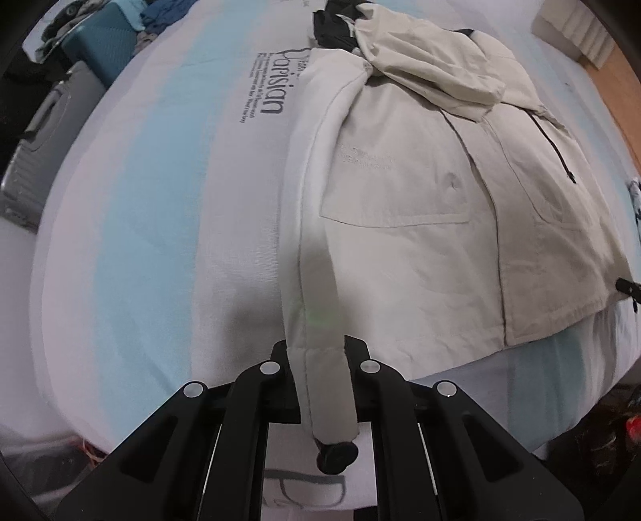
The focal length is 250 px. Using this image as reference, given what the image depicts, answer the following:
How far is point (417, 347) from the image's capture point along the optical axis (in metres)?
0.147

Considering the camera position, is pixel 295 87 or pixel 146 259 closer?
pixel 146 259

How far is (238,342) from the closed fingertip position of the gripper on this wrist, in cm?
6.4

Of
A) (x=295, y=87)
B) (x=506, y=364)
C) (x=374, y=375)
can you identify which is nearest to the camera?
(x=374, y=375)

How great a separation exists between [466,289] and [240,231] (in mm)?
176

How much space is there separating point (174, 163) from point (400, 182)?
0.220 m

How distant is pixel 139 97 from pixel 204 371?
462 mm

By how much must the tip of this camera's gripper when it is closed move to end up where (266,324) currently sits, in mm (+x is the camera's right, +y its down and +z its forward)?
(-34, 5, 25)

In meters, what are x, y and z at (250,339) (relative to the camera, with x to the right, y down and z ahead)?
(-0.046, 0.051, 0.155)

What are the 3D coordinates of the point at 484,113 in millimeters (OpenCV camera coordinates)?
(210, -190, 213)

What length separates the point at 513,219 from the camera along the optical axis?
16.7 centimetres

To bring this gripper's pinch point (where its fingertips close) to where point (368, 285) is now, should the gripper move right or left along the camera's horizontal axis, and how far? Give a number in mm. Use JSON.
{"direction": "right", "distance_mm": 33}

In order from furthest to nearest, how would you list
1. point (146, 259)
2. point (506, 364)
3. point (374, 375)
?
point (146, 259) → point (506, 364) → point (374, 375)

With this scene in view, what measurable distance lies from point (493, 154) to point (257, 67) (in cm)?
33.2

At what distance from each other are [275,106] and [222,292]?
207mm

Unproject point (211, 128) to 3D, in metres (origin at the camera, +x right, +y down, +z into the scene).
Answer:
(-0.119, -0.150, 0.223)

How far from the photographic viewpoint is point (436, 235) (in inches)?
6.62

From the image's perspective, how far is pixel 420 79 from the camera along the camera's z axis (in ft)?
0.681

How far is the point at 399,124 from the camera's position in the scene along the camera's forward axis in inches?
8.04

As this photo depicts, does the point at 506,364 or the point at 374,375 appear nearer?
the point at 374,375

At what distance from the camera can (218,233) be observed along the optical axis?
0.605 ft

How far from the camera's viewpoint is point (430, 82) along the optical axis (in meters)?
0.206

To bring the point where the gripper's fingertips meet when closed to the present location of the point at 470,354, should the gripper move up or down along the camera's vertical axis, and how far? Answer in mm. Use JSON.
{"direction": "down", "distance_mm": 31}

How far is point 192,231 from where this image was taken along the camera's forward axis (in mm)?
186

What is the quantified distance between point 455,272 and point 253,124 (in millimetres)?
236

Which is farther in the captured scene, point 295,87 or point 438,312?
point 295,87

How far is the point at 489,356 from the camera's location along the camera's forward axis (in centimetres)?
14.5
